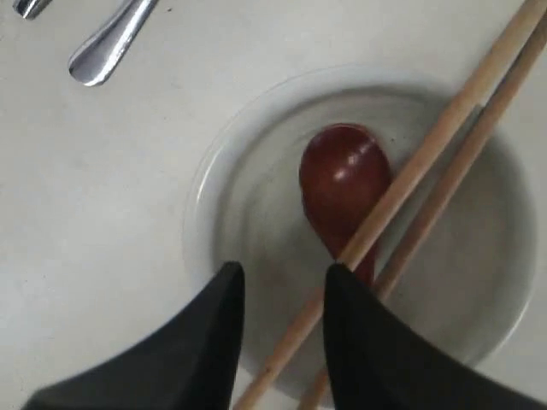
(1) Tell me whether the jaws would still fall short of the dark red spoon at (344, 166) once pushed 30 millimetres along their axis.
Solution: Yes
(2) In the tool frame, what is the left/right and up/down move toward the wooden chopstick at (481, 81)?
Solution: Right 9.3 centimetres, up 5.2 centimetres
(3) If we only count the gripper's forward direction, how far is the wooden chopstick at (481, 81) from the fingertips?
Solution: Approximately 9.4 centimetres
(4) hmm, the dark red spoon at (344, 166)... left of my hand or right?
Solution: Right
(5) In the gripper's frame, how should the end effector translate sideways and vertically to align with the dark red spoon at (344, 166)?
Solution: Right 3.0 centimetres, up 2.0 centimetres
